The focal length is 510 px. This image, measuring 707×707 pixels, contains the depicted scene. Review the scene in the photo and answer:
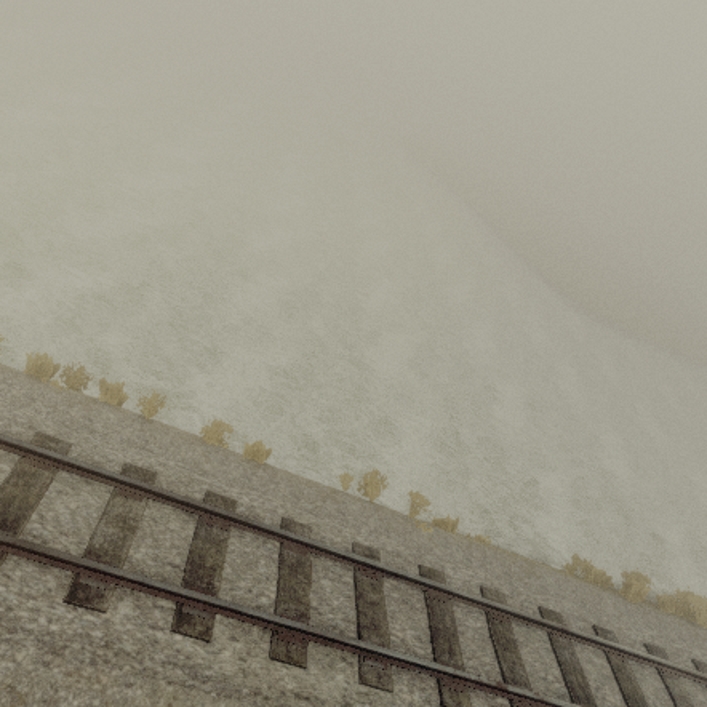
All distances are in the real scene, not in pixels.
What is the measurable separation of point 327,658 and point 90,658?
3271 mm

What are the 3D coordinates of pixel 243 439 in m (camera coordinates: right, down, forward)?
(-2.49, 1.95, 11.17)

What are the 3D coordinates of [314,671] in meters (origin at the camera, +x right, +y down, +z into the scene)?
(-0.55, 4.51, 6.78)

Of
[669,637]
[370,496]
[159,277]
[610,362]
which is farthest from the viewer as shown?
[610,362]

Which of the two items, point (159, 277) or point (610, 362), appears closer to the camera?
point (159, 277)

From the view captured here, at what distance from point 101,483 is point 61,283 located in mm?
7205

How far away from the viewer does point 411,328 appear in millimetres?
21230

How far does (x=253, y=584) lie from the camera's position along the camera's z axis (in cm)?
737

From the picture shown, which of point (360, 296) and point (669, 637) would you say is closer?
point (669, 637)

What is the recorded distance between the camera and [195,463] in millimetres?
8892

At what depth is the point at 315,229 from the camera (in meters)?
25.4

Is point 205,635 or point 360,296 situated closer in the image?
point 205,635

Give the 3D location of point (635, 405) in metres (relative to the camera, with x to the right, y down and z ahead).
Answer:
(14.21, 2.84, 27.72)

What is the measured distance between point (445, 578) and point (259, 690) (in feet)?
14.5

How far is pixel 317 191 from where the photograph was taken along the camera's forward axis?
31.2m

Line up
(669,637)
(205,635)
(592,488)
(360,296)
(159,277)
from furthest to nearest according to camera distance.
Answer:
(360,296), (592,488), (159,277), (669,637), (205,635)

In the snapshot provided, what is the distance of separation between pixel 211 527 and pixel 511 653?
18.9ft

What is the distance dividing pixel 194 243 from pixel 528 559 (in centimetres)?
1421

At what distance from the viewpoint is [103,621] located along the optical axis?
5.84 metres
